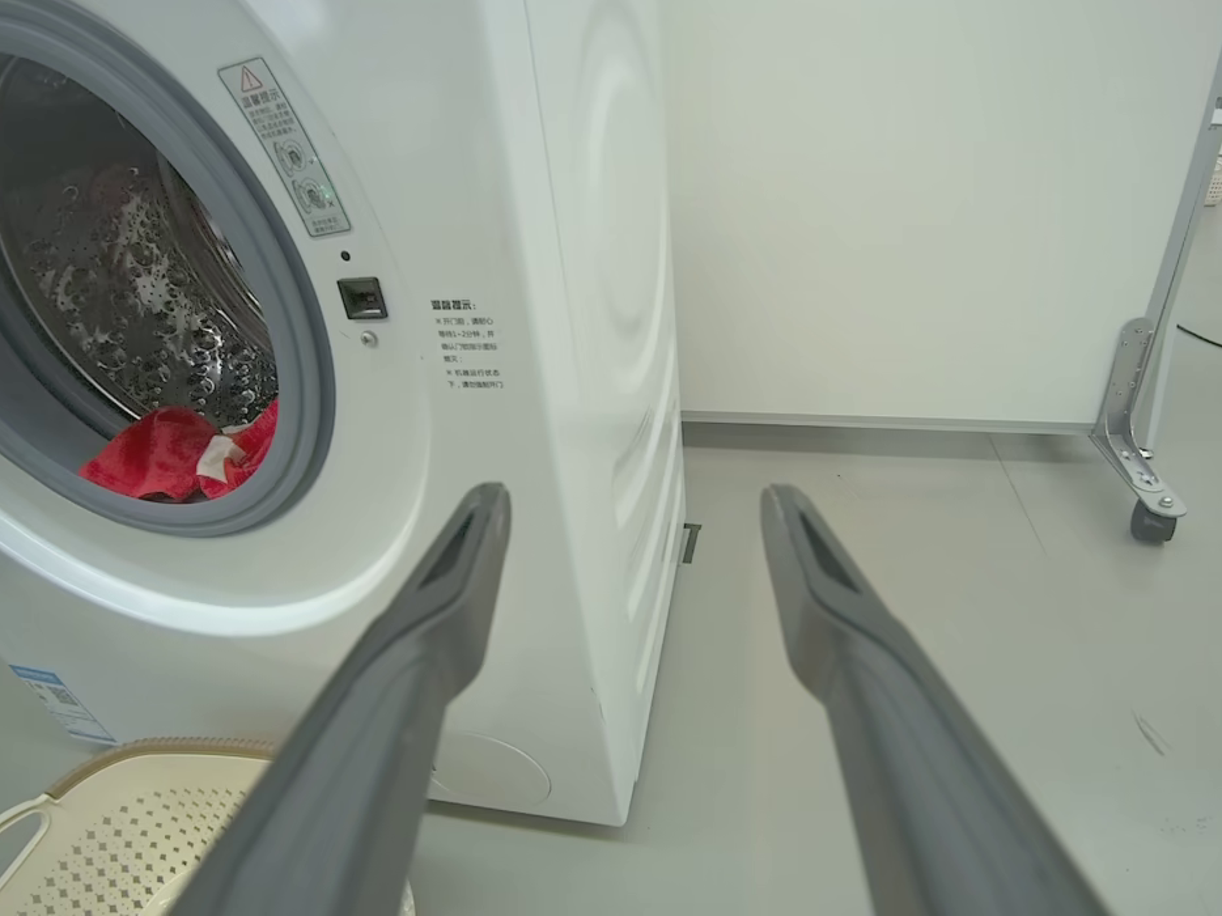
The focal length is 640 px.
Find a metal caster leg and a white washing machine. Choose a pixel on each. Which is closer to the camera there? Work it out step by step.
Metal caster leg: at (1159, 508), depth ≈ 76.4 cm
White washing machine: at (211, 194), depth ≈ 31.6 cm
Comparison: 31.6 < 76.4
Closer to the camera: white washing machine
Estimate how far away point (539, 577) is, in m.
0.390
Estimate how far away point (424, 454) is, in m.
0.357
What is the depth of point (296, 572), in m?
0.463
